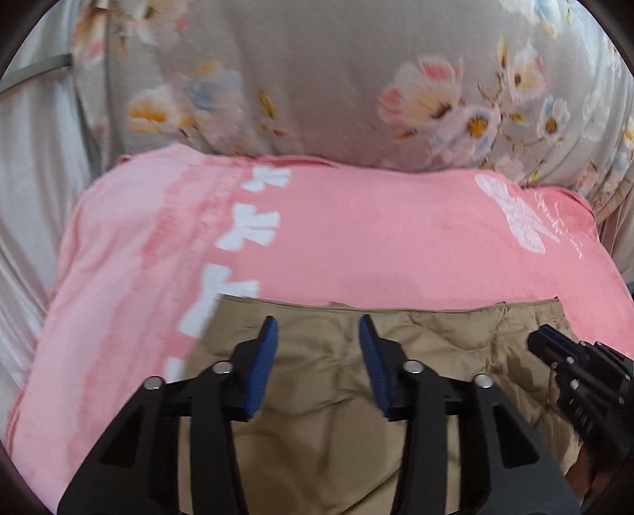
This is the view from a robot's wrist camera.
Depth of pixel x=464, y=91 from the viewer? Tell me briefly.
Answer: I'd estimate 0.344 metres.
Quick one: depth of pixel x=169, y=241? Tell me briefly.
Answer: It's 0.352 metres away.
does pixel x=253, y=82 sit further than 0.2 metres away from the lens
Return a boolean.
Answer: true
What distance is pixel x=452, y=218 from the camera at? Tell me briefly.
Answer: About 0.407 metres from the camera.
